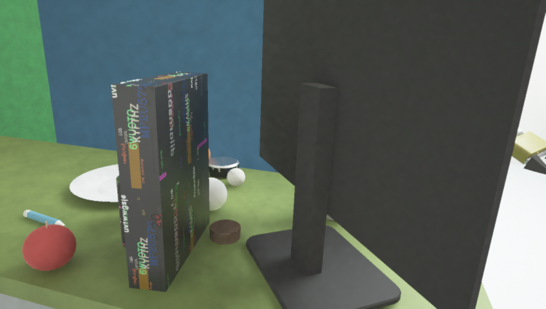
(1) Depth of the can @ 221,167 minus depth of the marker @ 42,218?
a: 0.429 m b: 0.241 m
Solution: b
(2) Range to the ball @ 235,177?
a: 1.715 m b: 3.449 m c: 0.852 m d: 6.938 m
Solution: c
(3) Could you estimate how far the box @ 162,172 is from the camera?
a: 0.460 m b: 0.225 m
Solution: a
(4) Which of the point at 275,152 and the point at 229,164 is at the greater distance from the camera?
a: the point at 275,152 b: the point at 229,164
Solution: b
